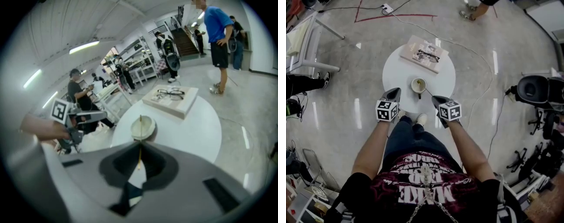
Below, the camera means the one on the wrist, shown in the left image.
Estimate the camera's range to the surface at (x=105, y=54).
3.39 m.
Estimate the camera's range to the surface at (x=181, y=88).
0.29 m.
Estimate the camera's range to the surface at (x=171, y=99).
0.27 m.
